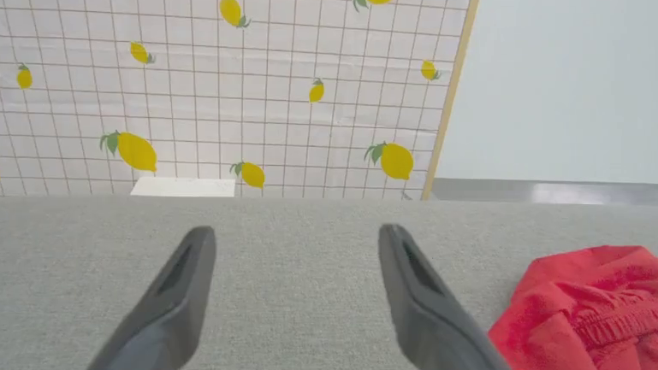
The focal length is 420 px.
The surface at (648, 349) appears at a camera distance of 0.237 meters.
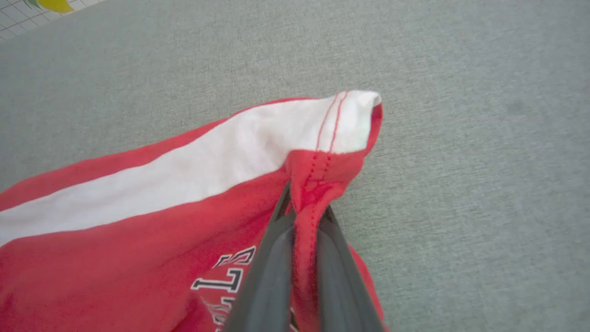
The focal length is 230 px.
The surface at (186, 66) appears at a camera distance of 0.182 meters.
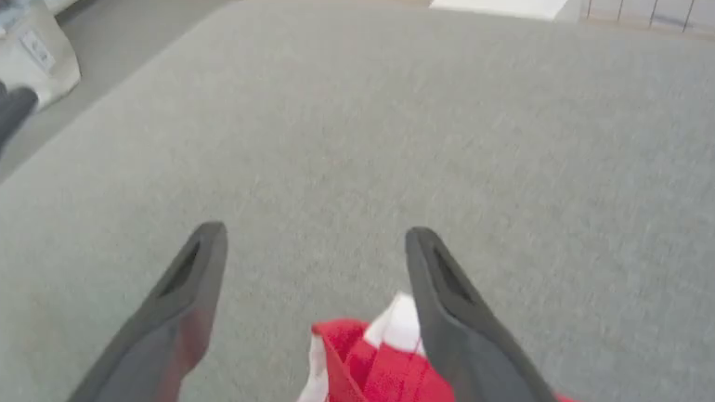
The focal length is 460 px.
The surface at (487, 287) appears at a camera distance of 0.245 meters.
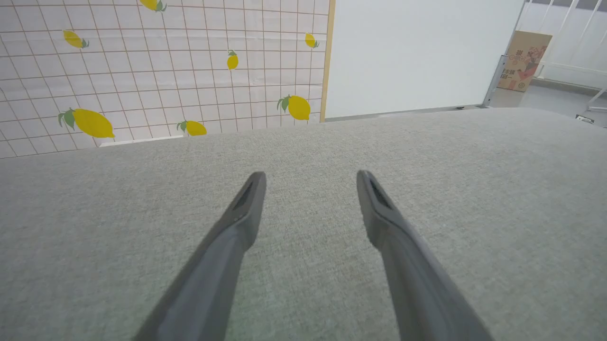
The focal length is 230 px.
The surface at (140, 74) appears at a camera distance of 0.582 meters.
